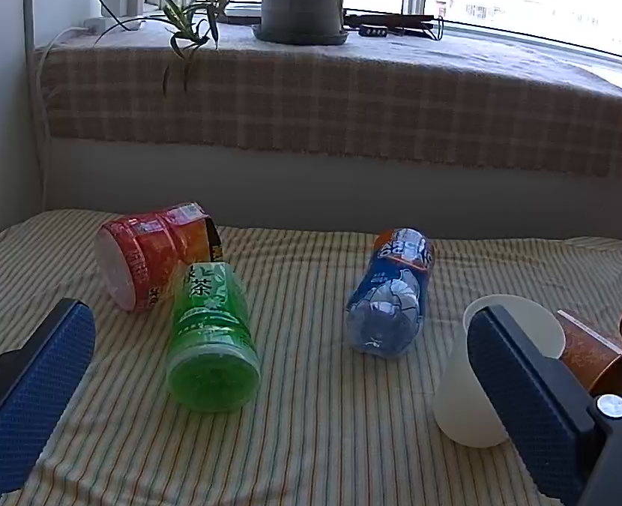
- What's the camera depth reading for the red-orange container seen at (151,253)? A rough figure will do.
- Approx. 0.36 m.
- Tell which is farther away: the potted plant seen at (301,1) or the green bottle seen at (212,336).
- The potted plant.
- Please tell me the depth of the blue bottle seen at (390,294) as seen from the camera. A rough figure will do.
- Approx. 0.35 m.
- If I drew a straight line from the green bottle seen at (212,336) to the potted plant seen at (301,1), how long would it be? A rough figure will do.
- Approx. 0.49 m.
